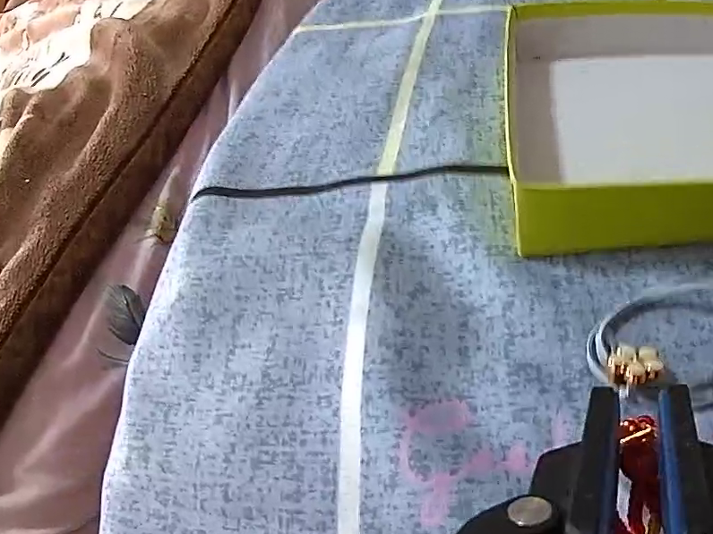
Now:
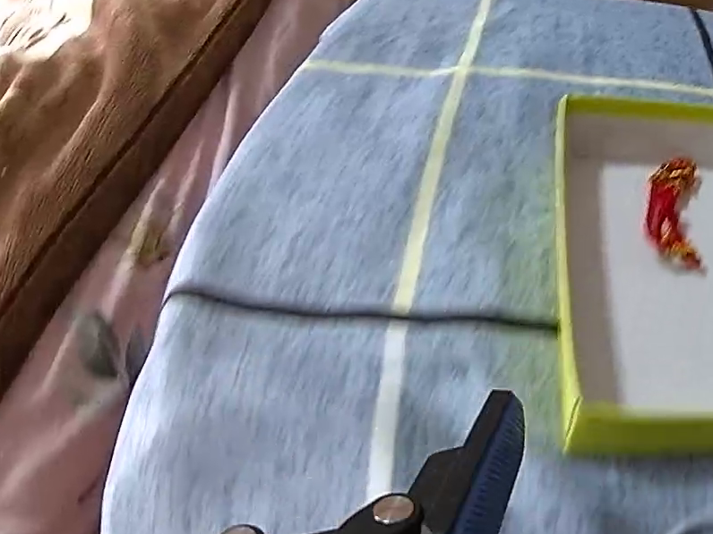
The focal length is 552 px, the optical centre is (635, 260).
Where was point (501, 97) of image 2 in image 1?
[464, 27]
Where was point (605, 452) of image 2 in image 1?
[553, 252]
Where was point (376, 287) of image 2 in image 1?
[364, 163]
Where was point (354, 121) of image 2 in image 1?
[341, 61]
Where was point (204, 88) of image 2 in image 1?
[207, 85]
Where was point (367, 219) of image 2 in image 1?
[356, 121]
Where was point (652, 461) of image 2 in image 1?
[596, 256]
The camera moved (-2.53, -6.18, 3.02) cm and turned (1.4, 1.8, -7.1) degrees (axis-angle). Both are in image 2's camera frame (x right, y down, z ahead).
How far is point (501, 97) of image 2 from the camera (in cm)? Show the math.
In image 1: (464, 27)
Lens distortion: too large to triangulate
Depth: about 27.5 cm
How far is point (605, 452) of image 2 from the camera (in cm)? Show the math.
In image 1: (553, 252)
Lens distortion: too large to triangulate
Depth: about 16.0 cm
